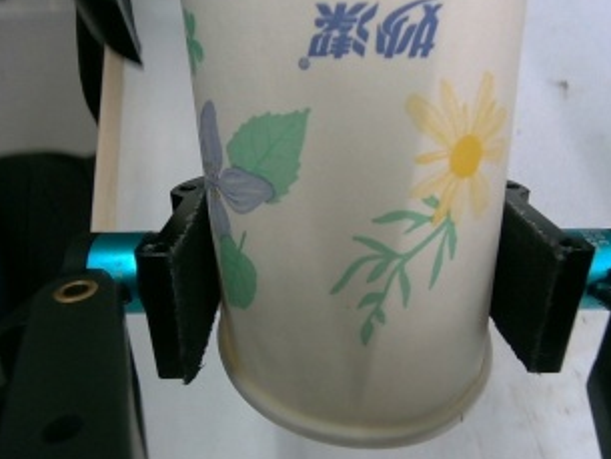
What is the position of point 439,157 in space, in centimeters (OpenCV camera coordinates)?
(2.1, -1.1, 6.9)

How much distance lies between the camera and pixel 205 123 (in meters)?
0.08

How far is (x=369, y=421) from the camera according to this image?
0.275ft

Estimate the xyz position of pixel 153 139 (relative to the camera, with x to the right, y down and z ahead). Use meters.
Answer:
(-0.082, -0.048, 0.234)

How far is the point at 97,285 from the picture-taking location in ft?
0.24

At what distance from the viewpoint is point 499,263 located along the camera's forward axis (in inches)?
3.72

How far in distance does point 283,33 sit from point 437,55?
0.075ft

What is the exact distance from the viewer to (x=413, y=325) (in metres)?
0.08

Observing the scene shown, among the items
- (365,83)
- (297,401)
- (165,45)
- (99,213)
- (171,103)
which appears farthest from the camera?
(165,45)

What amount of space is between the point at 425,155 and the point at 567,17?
0.30 metres

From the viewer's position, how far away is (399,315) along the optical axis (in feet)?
0.25

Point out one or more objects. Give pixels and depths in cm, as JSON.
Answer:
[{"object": "cup", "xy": [357, 191], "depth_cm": 6.9}]

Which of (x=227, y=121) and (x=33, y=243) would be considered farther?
(x=33, y=243)

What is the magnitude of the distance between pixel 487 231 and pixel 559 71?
24.2cm

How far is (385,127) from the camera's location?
0.216ft

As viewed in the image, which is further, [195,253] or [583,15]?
[583,15]

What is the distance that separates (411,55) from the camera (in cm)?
6.3

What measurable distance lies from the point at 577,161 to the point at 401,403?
0.688ft
